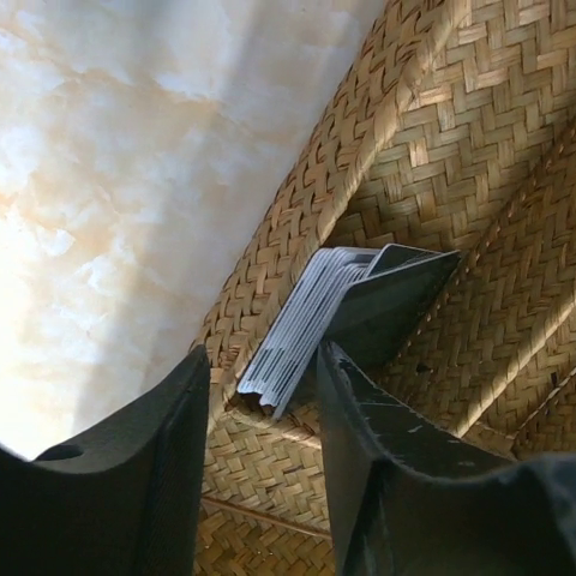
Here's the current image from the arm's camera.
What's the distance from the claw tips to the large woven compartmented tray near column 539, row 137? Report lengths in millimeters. ~136 mm.
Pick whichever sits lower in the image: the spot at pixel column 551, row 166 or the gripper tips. The gripper tips.
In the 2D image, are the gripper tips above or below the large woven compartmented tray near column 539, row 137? Below.
